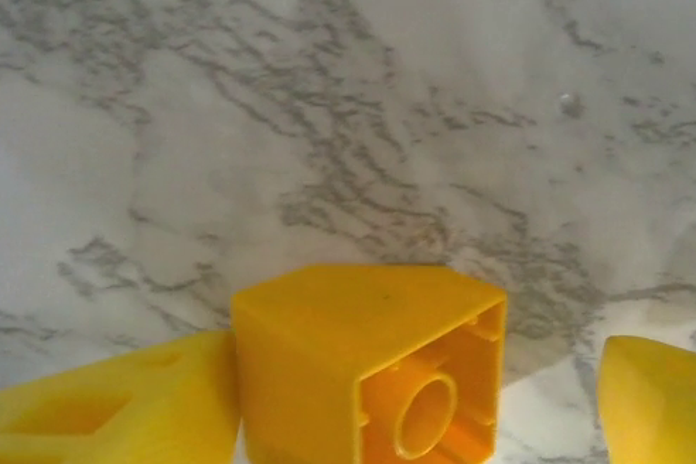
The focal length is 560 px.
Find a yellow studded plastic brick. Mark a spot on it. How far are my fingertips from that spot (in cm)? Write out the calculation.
Where the fingertips would meet: at (421, 362), depth ≈ 9.5 cm
Yellow studded plastic brick: at (371, 362), depth ≈ 6.9 cm
Forward = object depth - fingertip depth = 6.9 - 9.5 = -2.6 cm
Right of the fingertips ≈ -0.6 cm
Down from the fingertips ≈ -0.8 cm
Straight-line distance = sqrt(forward^2 + right^2 + down^2) = sqrt((-2.6)^2 + (-0.6)^2 + (-0.8)^2) = 2.8 cm
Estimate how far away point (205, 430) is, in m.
0.080
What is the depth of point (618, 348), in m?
0.085
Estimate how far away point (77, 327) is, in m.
0.100
